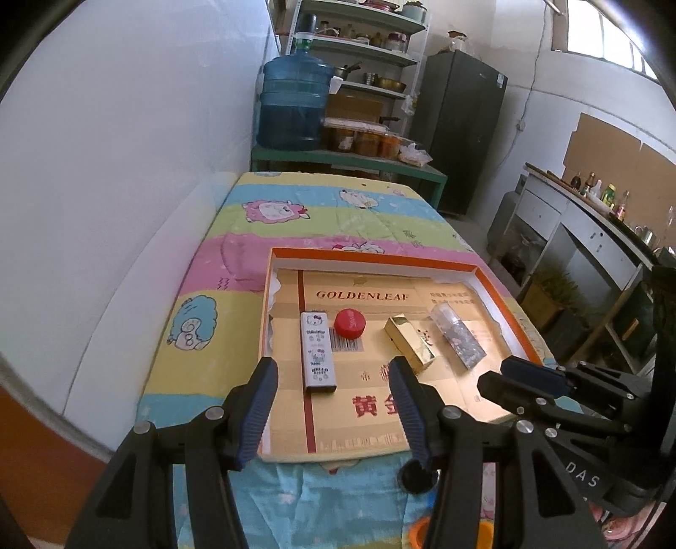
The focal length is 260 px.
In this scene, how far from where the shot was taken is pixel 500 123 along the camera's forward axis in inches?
61.91

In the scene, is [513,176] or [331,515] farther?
[513,176]

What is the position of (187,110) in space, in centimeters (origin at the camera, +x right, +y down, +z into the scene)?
(-18.2, -22.9, 22.2)

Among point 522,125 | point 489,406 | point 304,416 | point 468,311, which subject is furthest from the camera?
point 522,125

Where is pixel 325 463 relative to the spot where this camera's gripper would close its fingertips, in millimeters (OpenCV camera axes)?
(-6, 86, 28)

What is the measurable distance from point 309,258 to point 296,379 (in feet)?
0.507

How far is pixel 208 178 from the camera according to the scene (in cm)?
36.2

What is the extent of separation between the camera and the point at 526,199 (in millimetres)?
1100

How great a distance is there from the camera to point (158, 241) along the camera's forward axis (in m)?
0.219

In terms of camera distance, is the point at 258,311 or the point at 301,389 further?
the point at 258,311

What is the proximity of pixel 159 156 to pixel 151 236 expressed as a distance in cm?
8.3

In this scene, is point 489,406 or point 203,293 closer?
point 489,406

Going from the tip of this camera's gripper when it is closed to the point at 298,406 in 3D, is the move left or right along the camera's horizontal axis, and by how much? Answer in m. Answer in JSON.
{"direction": "left", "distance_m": 0.028}

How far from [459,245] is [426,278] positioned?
18.8cm

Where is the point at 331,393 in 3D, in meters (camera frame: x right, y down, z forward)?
(-0.003, 0.082, 0.205)

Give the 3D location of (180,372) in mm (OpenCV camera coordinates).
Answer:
(-136, 68, 191)

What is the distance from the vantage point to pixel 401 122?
5.584 feet

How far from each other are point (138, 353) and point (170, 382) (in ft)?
0.130

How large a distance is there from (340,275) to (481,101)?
217.1 centimetres

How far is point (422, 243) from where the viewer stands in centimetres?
44.0

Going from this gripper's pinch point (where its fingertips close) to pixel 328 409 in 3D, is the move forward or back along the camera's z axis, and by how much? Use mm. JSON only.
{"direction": "forward", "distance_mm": 64}

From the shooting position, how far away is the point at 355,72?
4.986 feet

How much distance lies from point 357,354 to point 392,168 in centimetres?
91.7

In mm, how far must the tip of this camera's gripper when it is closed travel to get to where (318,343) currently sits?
95

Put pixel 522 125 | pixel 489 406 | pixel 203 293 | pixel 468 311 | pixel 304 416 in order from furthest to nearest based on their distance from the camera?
pixel 522 125, pixel 468 311, pixel 203 293, pixel 489 406, pixel 304 416

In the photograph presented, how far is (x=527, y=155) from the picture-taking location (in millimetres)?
1430

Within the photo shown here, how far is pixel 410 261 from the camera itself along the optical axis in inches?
13.10
